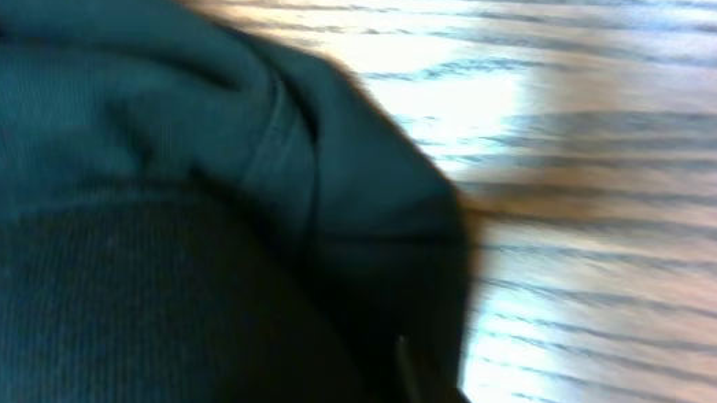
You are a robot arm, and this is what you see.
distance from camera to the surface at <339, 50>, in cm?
Roughly 12.0 cm from the viewpoint.
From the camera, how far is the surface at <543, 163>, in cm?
Roughly 10.9 cm from the viewpoint.
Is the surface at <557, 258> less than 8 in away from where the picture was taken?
yes
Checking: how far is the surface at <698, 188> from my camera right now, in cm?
9.8 cm, roughly.
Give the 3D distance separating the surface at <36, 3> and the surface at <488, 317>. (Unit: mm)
About 157 mm apart.
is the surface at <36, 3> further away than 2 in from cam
yes
